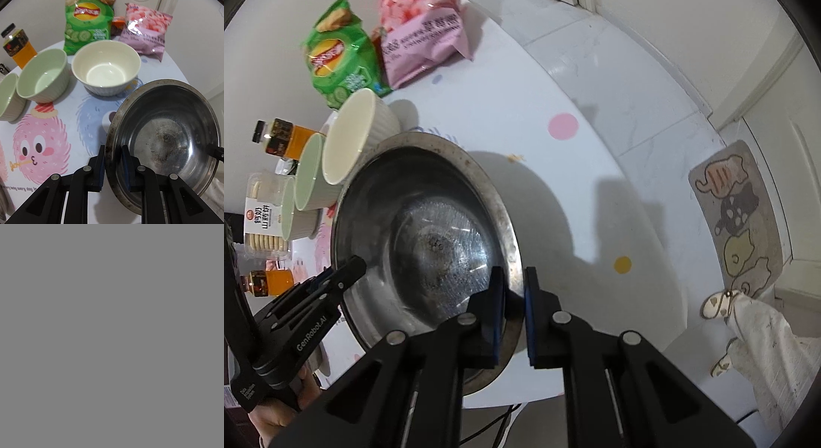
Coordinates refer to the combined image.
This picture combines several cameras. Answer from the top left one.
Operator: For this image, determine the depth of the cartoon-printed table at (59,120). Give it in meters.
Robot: Approximately 0.216 meters
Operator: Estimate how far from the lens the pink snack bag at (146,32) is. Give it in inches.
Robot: Approximately 8.9 inches
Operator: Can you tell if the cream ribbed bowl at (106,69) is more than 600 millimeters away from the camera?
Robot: No
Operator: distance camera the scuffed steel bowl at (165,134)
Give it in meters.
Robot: Approximately 0.153 meters
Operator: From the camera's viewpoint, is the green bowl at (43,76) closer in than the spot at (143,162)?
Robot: No
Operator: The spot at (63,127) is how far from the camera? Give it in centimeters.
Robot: Approximately 21.2 centimeters
